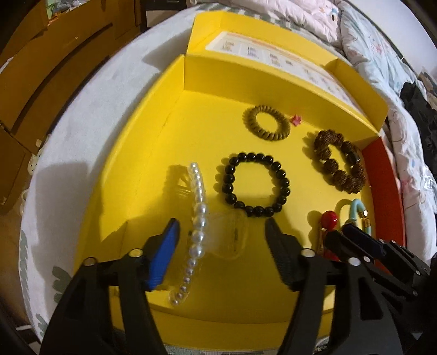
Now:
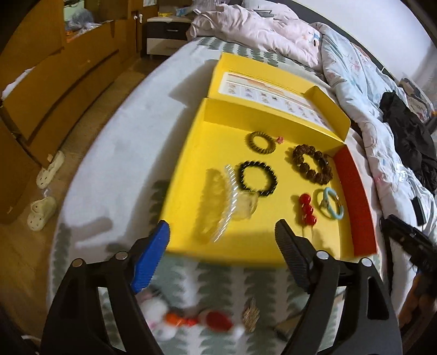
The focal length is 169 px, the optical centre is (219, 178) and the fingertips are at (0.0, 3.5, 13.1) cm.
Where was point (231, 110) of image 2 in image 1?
[223, 73]
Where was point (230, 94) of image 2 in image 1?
[223, 51]
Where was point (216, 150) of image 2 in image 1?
[195, 133]
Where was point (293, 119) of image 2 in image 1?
[315, 90]
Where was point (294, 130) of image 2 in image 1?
[316, 107]
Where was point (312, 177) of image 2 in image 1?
[341, 181]
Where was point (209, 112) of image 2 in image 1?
[189, 75]
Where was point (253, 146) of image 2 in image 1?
[254, 128]
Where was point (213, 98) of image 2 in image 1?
[195, 55]
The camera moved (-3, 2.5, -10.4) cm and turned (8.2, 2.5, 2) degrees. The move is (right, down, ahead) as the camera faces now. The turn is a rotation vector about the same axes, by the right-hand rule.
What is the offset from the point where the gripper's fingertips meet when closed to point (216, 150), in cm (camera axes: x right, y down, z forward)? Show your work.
Same point in image 1: (195, 133)
Lens distortion: small
With the camera's turn undone = (195, 133) rotated by (-8.2, -2.5, -2) degrees = (187, 159)
Shift in x = 187 − 216 = -29 px
Pixels from centre = 187 − 219 = -32 px
Depth = (focal length × move right − pixels from centre × move ahead) / shift = (169 × (-3) − (-32) × (-10.4)) / (-29) = (-507 − 332.8) / (-29) = -839.8 / (-29) = 29.0 cm
Right of the camera = (x − centre x) × depth / focal length = (216 − 219) × 29.0 / 169 = -0.5 cm
Down from the camera = (y − centre y) × depth / focal length = (150 − 178) × 29.0 / 169 = -4.8 cm
Offset = (right, down, depth) − fingertips = (-0.5, -4.8, 29.0) − (0.0, 3.5, 13.1) = (-0.5, -8.3, 15.9) cm
If I closed now, would that point be between the fingertips? no
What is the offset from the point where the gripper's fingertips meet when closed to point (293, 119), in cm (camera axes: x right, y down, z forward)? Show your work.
Same point in image 1: (315, 90)
Lens distortion: too large to triangulate
Depth by eye ≈ 29.5 cm
Right of the camera ≈ 14.5 cm
Down from the camera ≈ -11.5 cm
Offset = (right, down, depth) − fingertips = (14.5, -11.5, 29.5) − (0.0, 3.5, 13.1) = (14.5, -15.0, 16.4) cm
If I closed now, would that point be between the fingertips? no
